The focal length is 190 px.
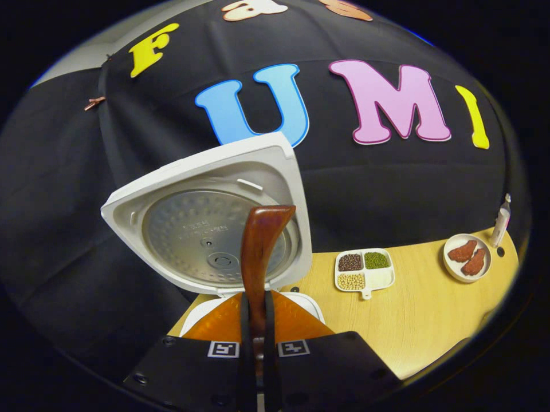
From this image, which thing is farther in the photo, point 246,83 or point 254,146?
point 246,83

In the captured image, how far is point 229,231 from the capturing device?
0.578ft

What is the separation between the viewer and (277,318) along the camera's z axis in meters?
0.091

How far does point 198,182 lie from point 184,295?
965 millimetres

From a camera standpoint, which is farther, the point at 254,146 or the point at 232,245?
the point at 232,245

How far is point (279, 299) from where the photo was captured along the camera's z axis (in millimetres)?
116

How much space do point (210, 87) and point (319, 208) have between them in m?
0.535

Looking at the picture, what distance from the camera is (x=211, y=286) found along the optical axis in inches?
9.45

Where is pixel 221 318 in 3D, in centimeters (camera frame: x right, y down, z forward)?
(-3.0, 7.8, 8.8)

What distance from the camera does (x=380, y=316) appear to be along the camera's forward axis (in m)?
0.271

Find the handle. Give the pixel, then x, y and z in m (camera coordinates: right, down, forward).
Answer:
[260,251], at (-0.008, 0.030, 0.103)

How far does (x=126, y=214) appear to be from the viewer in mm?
145

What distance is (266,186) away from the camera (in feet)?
0.480

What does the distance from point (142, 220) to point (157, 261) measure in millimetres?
78

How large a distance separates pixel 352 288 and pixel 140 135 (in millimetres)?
865

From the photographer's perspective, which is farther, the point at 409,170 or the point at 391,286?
the point at 409,170

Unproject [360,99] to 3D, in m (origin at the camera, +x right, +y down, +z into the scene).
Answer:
(0.236, -0.316, 0.368)

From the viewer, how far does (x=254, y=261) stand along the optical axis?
4.08 inches
